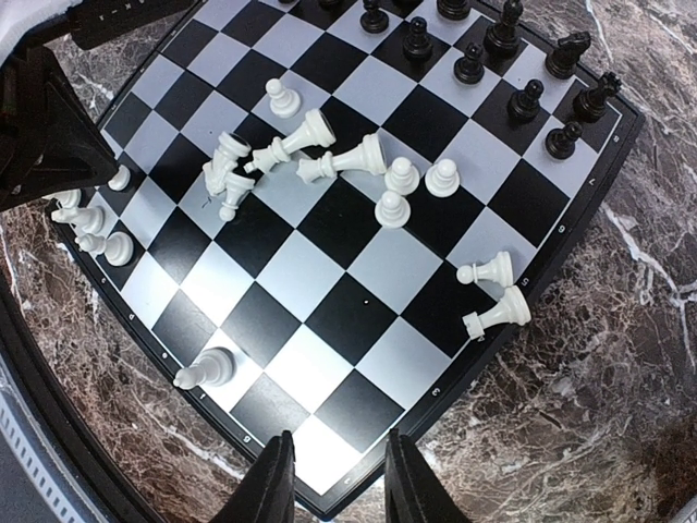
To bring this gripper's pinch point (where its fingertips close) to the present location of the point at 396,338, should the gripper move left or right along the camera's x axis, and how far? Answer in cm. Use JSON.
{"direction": "right", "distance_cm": 2.6}

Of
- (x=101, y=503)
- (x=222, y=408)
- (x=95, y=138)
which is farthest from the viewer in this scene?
(x=101, y=503)

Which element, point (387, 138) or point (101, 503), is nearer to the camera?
point (387, 138)

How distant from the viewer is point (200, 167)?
18.9 cm

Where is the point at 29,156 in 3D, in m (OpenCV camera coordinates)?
(-0.111, -0.038, 0.099)

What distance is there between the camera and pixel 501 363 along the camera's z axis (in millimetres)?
170

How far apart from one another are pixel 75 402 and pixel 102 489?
71mm

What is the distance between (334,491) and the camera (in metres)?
0.164

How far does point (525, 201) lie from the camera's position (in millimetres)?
159

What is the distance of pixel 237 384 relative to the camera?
176 mm

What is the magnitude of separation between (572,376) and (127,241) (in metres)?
0.253

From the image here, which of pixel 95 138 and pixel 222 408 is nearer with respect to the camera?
pixel 95 138

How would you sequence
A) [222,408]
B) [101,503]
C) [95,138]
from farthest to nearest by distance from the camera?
[101,503] > [222,408] > [95,138]

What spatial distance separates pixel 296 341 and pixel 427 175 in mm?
97

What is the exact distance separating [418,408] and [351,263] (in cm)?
7.4

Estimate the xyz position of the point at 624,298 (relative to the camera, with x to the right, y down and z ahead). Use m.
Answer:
(0.154, 0.019, 0.160)

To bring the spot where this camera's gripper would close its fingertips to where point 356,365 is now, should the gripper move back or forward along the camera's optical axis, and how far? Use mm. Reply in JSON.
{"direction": "forward", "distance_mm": 73}

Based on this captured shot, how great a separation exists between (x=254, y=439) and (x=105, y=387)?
0.402 ft

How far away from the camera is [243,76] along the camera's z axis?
18.9 cm

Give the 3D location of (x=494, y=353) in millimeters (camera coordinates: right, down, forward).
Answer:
(72, 42, 157)

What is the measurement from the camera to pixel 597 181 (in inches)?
6.00

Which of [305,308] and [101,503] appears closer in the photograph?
[305,308]

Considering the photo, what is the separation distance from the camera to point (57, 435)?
0.218 meters

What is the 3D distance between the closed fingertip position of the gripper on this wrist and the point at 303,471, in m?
0.093

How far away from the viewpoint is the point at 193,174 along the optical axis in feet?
0.621

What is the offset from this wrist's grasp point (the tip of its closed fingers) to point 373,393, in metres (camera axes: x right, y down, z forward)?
(0.016, 0.009, 0.071)

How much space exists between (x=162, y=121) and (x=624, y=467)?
1.129 ft
